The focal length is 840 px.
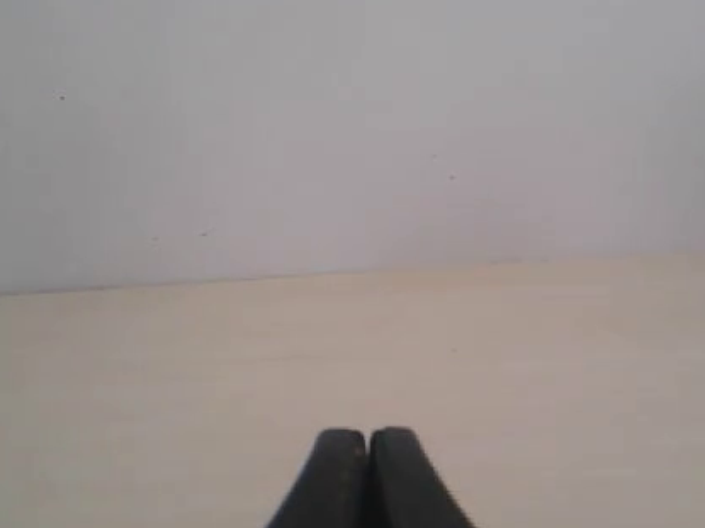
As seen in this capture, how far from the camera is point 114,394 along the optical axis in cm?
57.6

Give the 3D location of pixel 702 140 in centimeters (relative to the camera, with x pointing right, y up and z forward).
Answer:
(29.0, 10.3, 69.5)

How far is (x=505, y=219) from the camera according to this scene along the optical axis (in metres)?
0.722

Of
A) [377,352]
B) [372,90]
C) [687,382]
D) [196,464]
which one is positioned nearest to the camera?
[196,464]

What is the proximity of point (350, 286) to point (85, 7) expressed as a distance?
30.3 centimetres

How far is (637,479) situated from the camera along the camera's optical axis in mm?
461

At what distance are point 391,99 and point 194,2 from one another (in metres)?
0.169

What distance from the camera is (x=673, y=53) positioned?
0.662 metres

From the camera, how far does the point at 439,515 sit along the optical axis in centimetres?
9.1

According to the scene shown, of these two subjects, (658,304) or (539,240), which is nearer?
(658,304)

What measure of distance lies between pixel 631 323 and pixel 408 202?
0.678 ft

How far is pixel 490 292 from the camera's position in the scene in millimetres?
686

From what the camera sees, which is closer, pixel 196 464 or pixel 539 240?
pixel 196 464

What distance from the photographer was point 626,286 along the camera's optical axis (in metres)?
0.687

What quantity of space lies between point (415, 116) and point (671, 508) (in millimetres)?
364

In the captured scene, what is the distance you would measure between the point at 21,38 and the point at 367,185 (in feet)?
0.963

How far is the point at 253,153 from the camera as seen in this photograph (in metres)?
0.692

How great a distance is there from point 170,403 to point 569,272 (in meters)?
0.355

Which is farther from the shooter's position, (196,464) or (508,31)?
(508,31)

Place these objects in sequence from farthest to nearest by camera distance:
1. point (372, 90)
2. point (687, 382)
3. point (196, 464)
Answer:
point (372, 90), point (687, 382), point (196, 464)

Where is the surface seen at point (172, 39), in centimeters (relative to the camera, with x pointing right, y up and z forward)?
(-13.9, 17.4, 65.1)

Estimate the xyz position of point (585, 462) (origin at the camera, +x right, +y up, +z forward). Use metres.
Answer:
(0.132, -0.113, 0.476)

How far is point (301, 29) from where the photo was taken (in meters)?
0.648
